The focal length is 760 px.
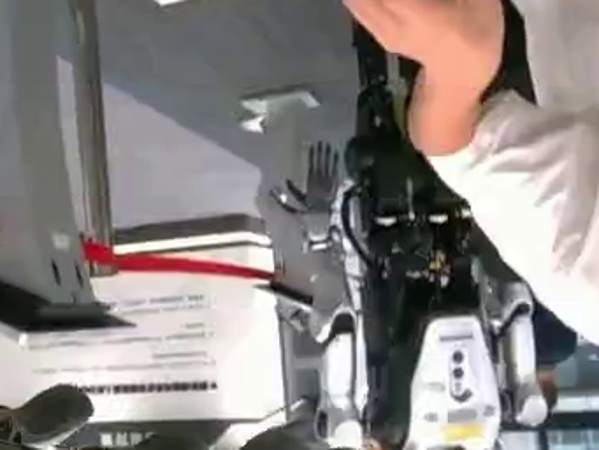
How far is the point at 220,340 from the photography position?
7633 millimetres

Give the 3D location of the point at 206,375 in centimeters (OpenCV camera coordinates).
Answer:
(-95.2, 151.8, 759.5)

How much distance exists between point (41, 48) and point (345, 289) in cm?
102.0

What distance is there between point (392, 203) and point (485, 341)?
440 millimetres

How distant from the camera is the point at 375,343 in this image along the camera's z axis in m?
2.131

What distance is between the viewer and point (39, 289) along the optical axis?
131.9 cm

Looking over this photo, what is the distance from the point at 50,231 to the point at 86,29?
2.621ft

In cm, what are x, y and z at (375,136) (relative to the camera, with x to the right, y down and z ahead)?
(19.7, -24.3, 216.8)

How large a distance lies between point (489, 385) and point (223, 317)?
5.746m

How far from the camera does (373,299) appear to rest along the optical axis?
2144 millimetres

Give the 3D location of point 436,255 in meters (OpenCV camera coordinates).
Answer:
(0.366, 0.087, 2.182)

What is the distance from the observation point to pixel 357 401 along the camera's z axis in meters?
2.034

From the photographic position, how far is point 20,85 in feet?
4.416

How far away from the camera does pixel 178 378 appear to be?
7601mm

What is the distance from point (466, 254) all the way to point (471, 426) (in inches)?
18.57

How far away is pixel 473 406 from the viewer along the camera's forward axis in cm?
205.0

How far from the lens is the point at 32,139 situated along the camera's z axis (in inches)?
54.26
